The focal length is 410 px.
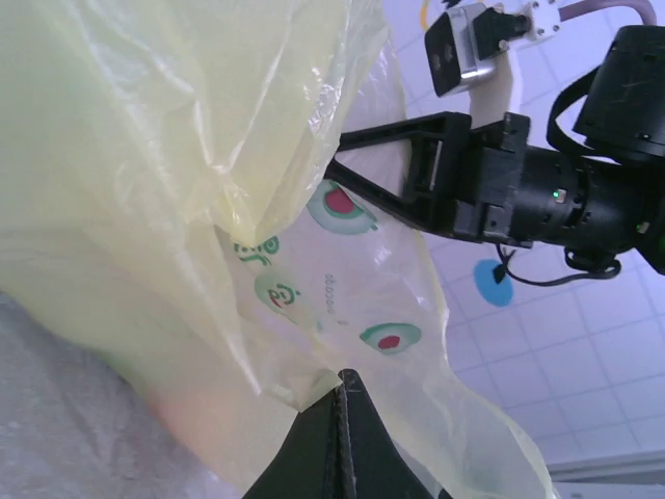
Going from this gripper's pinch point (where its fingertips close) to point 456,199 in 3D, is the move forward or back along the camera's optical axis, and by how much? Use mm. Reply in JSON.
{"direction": "forward", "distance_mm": 119}

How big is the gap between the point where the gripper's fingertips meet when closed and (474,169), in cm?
14.8

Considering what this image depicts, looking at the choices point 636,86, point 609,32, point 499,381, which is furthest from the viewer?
point 499,381

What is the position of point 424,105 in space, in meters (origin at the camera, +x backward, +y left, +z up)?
(-0.581, -0.133, 0.209)

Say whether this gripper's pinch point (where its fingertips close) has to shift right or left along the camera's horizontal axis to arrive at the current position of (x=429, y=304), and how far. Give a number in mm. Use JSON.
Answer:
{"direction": "right", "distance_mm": 57}

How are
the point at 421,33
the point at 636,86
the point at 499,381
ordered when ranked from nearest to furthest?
the point at 636,86, the point at 421,33, the point at 499,381

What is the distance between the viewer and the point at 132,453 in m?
0.273

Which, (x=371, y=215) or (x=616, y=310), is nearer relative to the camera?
(x=371, y=215)

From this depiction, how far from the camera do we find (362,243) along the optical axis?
0.231m

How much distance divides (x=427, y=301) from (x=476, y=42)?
149mm

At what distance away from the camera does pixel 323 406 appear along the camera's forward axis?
0.074 metres

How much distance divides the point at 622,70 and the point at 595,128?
0.095 ft

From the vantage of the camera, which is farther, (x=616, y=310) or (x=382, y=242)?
(x=616, y=310)

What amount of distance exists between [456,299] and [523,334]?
11.6cm

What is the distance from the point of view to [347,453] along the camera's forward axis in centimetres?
6.1

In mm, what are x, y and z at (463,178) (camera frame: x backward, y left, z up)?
(-211, -69, 38)

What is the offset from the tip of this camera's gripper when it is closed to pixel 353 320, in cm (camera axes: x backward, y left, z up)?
(-15.2, -1.2, -0.9)

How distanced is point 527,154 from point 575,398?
60.2cm

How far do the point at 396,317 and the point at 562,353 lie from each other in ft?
1.712

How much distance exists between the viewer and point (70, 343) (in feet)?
0.870

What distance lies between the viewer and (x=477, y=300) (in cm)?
65.0

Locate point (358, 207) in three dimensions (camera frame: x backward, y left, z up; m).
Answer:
(-0.229, -0.016, 0.025)

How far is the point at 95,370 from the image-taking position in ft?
0.895

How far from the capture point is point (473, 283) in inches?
25.28

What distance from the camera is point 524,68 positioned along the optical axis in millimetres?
517

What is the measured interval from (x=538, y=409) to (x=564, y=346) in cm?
12.8
